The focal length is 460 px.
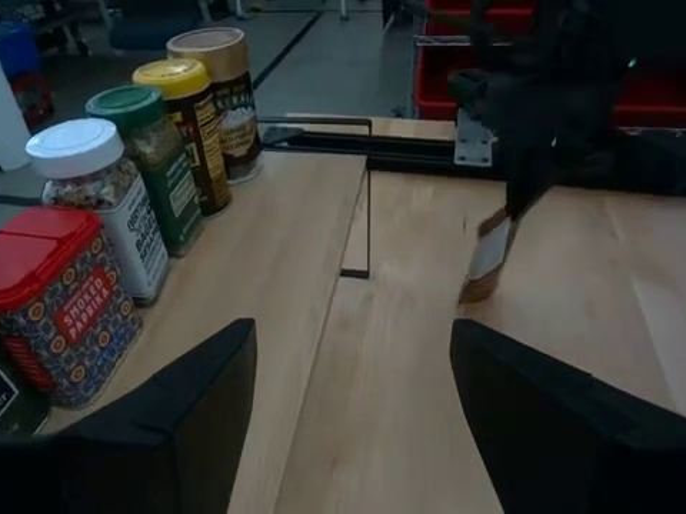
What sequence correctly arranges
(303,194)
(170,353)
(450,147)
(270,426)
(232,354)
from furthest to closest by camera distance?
(450,147) → (303,194) → (170,353) → (270,426) → (232,354)

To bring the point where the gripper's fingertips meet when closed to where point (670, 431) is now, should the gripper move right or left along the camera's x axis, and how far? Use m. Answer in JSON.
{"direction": "right", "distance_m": 0.039}

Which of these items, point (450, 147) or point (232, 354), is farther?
point (450, 147)

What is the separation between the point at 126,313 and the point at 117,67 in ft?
12.822

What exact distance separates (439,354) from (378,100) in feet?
8.699

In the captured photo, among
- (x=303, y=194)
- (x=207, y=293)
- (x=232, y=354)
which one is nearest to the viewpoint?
(x=232, y=354)

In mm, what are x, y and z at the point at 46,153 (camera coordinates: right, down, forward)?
(-143, -50, 213)

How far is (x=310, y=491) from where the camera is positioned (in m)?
0.337

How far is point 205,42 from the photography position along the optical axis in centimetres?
33.0

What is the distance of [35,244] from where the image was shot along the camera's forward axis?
19.8 cm

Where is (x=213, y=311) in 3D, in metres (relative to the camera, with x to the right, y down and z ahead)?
(-0.079, 0.033, 0.276)

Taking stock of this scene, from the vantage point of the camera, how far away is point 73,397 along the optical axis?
218 millimetres

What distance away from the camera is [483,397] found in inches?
3.59

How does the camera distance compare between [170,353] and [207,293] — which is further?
[207,293]

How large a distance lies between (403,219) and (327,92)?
2.611 metres

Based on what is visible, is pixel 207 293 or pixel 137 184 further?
pixel 207 293

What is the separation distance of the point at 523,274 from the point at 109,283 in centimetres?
42.1

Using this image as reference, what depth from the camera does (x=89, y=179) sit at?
22.4 cm

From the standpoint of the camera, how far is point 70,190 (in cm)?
22.4

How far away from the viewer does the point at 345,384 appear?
407 millimetres

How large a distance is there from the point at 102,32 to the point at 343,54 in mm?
2233

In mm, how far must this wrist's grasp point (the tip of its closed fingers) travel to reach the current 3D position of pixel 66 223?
172

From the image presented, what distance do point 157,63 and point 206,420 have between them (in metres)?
0.304

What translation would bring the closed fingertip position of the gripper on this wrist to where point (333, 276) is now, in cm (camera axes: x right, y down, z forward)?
(-0.9, -0.8, 19.0)

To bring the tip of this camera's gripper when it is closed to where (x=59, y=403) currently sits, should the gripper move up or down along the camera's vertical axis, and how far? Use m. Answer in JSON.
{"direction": "down", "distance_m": 0.053}

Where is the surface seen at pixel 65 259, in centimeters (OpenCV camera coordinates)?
(-12.5, 0.1, 19.9)

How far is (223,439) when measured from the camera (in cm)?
7.8
